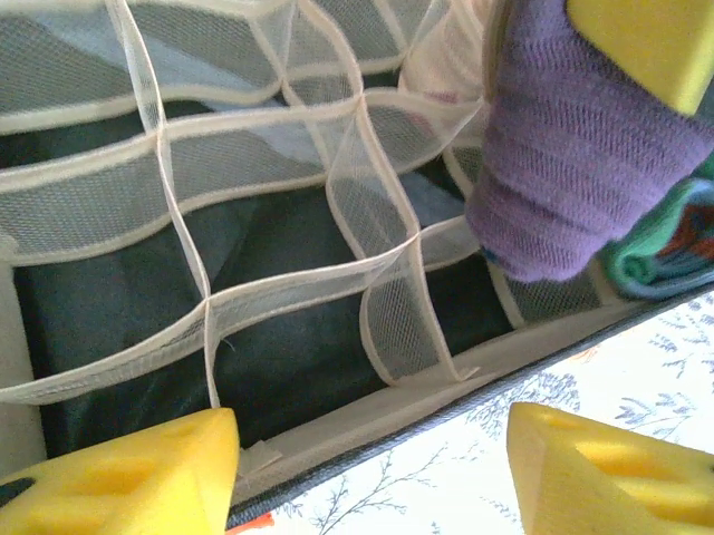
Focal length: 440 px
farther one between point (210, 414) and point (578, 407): Point (578, 407).
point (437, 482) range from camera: 0.220 m.
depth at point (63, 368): 0.186 m.
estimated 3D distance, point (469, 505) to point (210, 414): 0.184 m.
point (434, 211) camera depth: 0.248 m.
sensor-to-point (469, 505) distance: 0.221 m.
